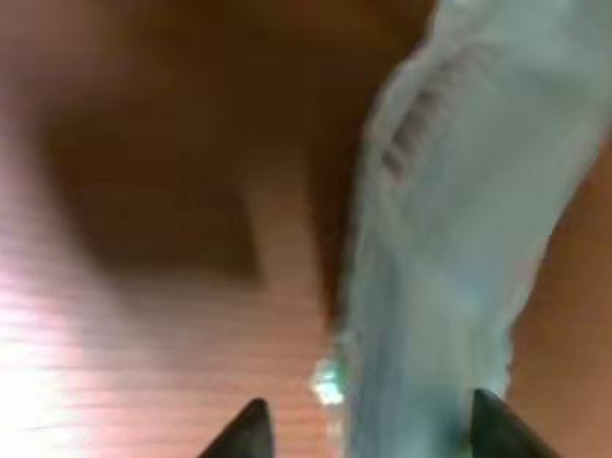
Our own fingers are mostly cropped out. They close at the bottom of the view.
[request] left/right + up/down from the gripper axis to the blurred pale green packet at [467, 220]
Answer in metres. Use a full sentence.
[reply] To line the gripper up with the blurred pale green packet at [467, 220] in its own frame, it should move 0.030 metres right and 0.027 metres up.
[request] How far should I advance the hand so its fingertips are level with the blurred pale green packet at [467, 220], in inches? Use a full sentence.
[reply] Counting only the direction the gripper points, the blurred pale green packet at [467, 220] is ahead of the jaw tips by 2.1 inches.
